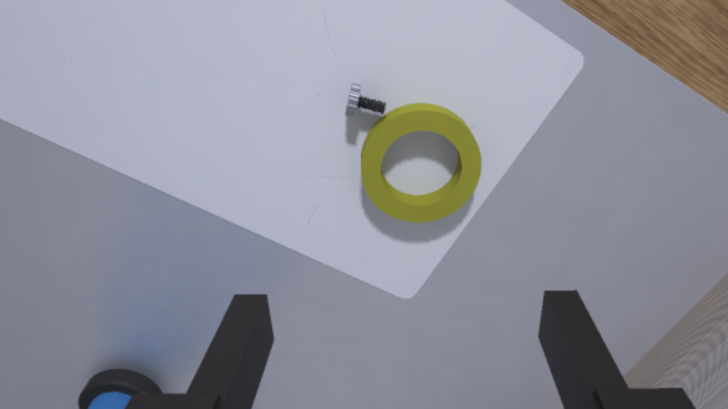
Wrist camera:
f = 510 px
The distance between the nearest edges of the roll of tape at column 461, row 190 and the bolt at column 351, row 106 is 0.005 meters.
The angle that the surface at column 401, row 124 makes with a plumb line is 89 deg.
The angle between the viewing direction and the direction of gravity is 27 deg.
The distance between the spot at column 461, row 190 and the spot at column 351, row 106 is 0.132 meters.
